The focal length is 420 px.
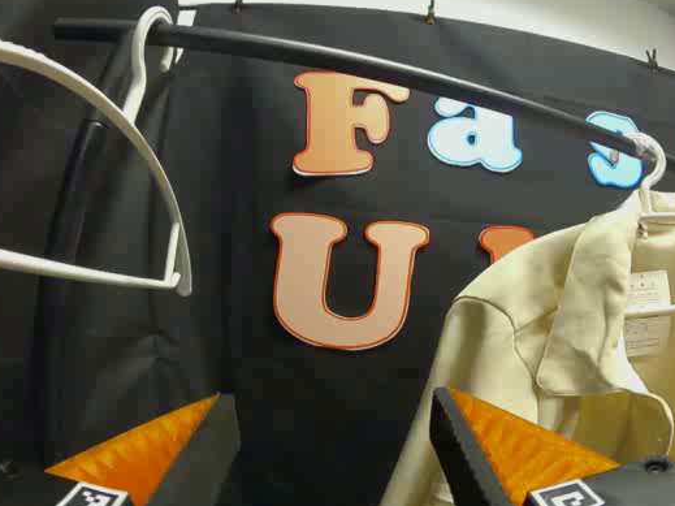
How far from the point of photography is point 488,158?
972 millimetres

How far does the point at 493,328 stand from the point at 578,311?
82mm

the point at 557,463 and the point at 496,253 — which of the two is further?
the point at 496,253

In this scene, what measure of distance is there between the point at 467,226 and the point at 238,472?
95.2 centimetres

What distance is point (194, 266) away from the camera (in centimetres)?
97.1

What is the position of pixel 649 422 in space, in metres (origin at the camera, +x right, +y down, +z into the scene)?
(0.247, 0.164, 0.238)

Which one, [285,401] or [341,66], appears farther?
[285,401]

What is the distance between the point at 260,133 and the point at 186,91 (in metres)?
0.266

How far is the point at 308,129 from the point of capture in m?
0.991

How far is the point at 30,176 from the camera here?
1.674ft

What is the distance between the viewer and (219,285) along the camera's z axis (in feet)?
3.283

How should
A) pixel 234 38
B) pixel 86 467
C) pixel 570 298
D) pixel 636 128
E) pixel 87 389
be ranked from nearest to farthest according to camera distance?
pixel 86 467, pixel 234 38, pixel 570 298, pixel 87 389, pixel 636 128

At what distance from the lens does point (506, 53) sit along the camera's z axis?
1.019 meters

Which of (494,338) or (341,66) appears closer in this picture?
(341,66)

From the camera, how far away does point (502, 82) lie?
99.2 centimetres

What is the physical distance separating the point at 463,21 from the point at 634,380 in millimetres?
1232

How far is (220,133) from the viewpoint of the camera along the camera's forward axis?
1023 mm

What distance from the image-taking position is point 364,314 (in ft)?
3.133

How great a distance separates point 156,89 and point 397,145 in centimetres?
64.5

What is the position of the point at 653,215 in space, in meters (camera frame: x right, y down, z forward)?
(0.321, -0.032, 0.333)

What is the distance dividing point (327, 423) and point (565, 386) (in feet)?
2.503

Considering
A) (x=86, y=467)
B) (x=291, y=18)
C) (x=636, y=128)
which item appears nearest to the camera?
(x=86, y=467)

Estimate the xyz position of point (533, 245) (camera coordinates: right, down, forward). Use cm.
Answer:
(19.8, -0.5, 38.9)
